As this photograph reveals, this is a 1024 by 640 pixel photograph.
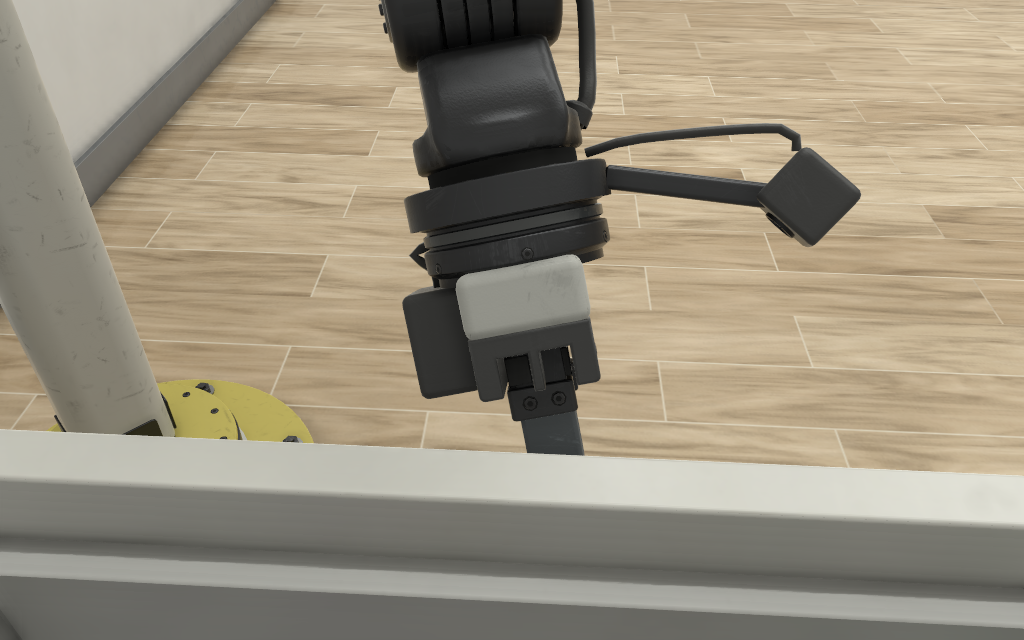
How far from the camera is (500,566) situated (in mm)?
219

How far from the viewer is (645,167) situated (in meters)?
1.545

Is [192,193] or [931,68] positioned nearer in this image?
[192,193]

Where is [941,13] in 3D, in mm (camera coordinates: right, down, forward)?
(1238, -883, 2280)

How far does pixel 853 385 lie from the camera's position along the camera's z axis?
1071 mm

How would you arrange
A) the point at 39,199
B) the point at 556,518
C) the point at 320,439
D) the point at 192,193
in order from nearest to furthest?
the point at 556,518 < the point at 39,199 < the point at 320,439 < the point at 192,193

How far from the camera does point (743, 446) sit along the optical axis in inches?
38.75

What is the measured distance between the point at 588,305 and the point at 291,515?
0.105 m

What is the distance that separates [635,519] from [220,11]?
207.1cm

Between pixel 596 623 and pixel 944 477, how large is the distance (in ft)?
0.333

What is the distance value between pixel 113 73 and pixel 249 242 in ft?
1.575

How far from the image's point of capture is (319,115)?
171.4cm

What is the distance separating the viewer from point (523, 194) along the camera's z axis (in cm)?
23.7

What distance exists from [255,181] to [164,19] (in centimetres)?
48.9

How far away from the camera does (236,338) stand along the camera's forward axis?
113.6cm

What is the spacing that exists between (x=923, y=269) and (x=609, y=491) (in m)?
1.261

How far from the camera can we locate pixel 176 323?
1.161 meters

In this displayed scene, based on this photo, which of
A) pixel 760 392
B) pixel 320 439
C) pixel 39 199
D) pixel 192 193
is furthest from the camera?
pixel 192 193

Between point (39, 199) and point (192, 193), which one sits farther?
point (192, 193)

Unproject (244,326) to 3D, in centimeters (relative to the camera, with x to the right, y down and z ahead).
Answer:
(-39.1, 0.9, 115.7)

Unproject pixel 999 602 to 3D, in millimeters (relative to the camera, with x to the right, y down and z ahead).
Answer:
(130, 76, 212)

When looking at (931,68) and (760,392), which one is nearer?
(760,392)

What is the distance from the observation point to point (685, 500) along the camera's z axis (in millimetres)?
205
